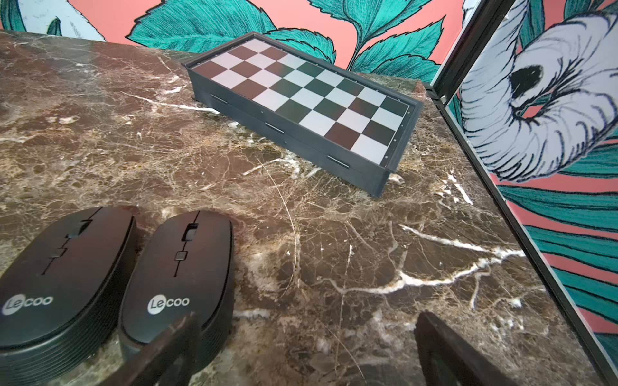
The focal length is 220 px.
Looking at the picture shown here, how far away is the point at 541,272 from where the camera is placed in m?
0.242

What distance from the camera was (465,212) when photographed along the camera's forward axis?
0.219 metres

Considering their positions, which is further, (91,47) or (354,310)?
(91,47)

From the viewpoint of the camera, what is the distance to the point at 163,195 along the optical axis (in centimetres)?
18.9

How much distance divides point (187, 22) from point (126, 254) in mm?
350

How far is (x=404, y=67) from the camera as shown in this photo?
0.395 metres

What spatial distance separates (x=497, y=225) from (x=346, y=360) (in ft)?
0.647

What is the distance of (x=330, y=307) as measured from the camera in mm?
155

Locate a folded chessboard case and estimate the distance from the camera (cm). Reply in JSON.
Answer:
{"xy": [301, 96], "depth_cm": 23.4}

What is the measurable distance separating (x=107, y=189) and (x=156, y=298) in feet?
0.407

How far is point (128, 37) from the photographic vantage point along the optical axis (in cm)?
34.4

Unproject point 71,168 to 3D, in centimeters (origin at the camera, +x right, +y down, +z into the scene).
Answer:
(-21.0, -2.6, 19.4)

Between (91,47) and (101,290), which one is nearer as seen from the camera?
(101,290)

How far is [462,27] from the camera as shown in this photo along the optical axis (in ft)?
1.159

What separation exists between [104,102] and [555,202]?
0.530 meters

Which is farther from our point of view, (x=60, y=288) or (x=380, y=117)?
(x=380, y=117)

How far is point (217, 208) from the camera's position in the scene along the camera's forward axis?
0.618ft

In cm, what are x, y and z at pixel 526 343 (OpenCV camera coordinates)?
(16.1, 9.8, 15.8)
